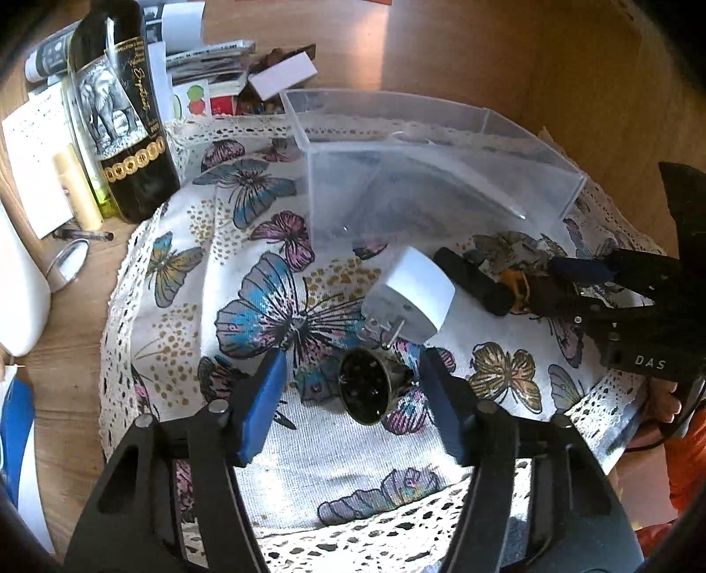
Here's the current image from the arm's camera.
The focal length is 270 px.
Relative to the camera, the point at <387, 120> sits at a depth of 0.299 m.
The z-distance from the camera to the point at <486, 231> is 0.199 m.
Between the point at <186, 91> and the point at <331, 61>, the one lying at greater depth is the point at <331, 61>.
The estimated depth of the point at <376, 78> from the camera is 0.310 m.
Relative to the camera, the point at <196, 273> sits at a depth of 0.144 m.
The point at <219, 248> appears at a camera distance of 0.159 m.
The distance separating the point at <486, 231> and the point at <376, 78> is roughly 0.290 m.
